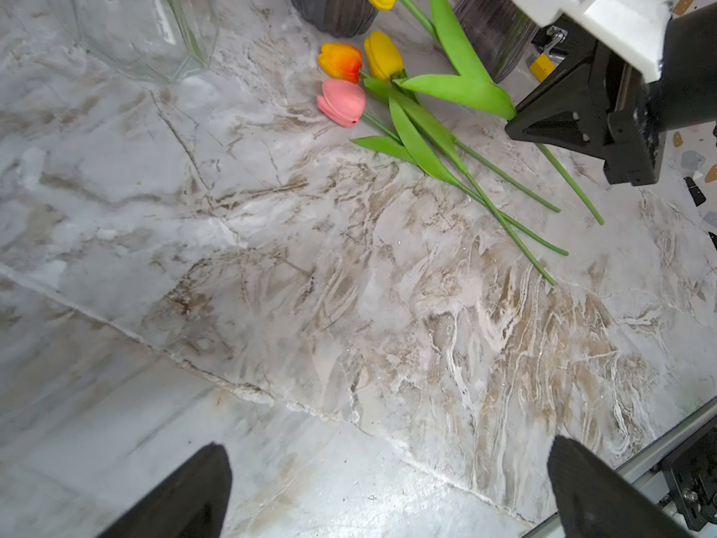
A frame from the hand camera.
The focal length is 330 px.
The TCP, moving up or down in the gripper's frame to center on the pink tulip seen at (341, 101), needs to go 7.9 centimetres up.
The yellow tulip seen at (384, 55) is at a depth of 31.9 centimetres.
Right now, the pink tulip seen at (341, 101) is 28.7 centimetres from the gripper tips.
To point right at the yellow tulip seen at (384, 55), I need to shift 0.5 centimetres left and 11.5 centimetres up.
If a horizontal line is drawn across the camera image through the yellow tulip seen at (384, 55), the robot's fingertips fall below it.
